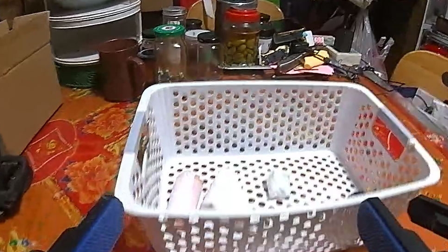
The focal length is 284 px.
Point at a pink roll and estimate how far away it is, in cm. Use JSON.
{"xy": [183, 191], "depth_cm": 32.5}
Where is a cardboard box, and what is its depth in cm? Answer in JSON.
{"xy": [2, 79], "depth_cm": 32.2}
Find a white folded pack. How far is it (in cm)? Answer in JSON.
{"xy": [225, 191], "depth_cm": 33.6}
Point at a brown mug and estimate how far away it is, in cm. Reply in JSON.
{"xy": [121, 69], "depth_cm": 51.5}
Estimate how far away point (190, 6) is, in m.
1.065
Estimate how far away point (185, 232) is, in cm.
21.1
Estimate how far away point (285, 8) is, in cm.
121.6
